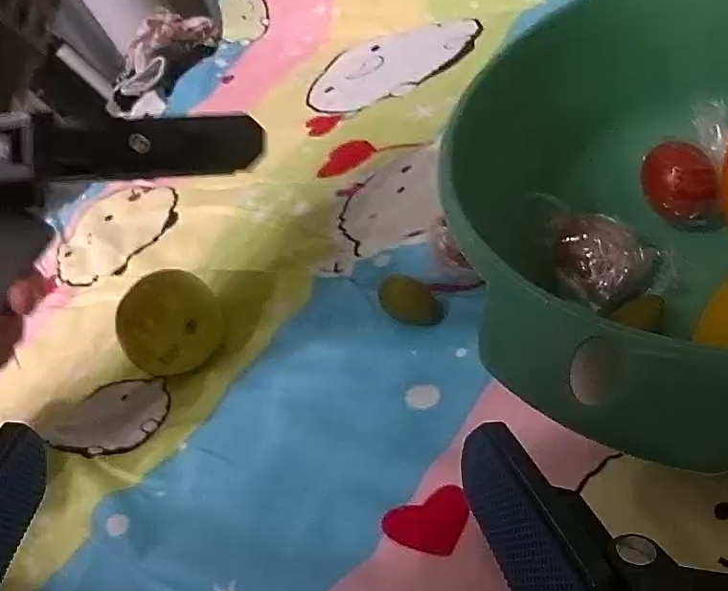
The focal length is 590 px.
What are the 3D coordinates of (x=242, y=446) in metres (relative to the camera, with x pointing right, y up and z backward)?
(-0.049, -0.064, -0.239)

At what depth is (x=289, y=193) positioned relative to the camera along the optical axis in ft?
1.272

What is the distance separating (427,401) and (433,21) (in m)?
0.429

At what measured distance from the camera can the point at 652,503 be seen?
147 mm

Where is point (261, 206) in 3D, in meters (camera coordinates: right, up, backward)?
(-0.069, 0.060, -0.393)

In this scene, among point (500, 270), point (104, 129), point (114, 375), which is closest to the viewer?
point (500, 270)

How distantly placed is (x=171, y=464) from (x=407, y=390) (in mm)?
112

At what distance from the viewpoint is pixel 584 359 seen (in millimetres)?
108

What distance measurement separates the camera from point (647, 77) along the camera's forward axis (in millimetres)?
227

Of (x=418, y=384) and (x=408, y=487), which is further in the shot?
(x=418, y=384)

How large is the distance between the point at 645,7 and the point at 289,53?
487mm

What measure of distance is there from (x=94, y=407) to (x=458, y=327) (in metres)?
0.208

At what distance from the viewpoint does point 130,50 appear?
0.803 meters

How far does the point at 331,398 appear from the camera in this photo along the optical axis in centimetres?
23.8

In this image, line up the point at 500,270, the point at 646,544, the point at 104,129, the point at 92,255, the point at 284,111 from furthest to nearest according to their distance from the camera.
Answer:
the point at 284,111, the point at 92,255, the point at 104,129, the point at 500,270, the point at 646,544

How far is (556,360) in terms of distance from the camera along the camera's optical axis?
0.373ft

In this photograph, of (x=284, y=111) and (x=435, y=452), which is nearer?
(x=435, y=452)

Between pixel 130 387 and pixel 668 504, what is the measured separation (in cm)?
27.3

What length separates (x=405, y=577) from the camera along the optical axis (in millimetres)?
164

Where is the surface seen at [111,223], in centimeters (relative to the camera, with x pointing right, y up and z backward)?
(-22.5, 6.4, -49.2)

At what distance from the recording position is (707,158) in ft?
0.638

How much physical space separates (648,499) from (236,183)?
374 millimetres

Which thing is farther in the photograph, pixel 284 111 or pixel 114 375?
pixel 284 111
